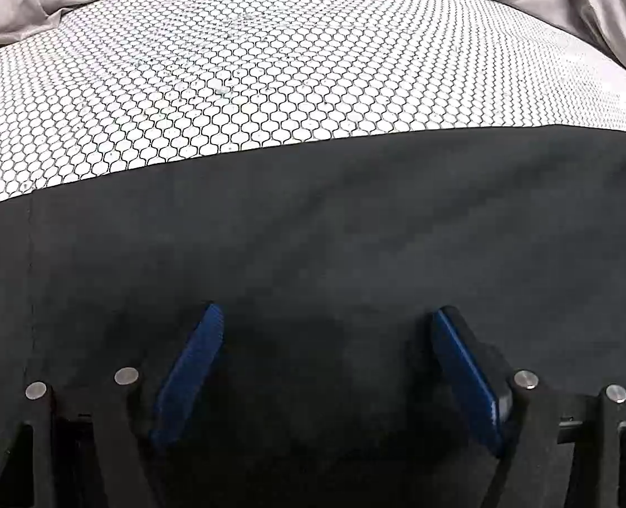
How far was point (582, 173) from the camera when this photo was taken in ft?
0.594

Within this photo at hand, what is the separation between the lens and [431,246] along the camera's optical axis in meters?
0.155

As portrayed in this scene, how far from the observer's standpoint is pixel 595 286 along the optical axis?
0.148 m

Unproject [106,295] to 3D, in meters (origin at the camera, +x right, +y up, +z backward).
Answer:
(-0.089, -0.020, -0.128)

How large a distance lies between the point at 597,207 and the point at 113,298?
285mm

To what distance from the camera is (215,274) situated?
0.459ft

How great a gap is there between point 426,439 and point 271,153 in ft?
0.484

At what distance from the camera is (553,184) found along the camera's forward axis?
0.177 metres

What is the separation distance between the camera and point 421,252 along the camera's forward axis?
0.152 metres

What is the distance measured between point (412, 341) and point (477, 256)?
0.057 metres

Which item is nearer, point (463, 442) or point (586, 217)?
point (463, 442)

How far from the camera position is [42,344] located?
110mm

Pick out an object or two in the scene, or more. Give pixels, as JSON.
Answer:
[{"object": "white honeycomb-patterned mattress", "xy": [235, 63]}]

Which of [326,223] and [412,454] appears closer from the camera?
[412,454]

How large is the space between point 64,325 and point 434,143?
207mm

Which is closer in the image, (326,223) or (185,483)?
(185,483)

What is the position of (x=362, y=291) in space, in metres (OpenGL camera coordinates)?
(0.020, -0.016, -0.141)

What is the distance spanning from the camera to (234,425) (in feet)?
0.376
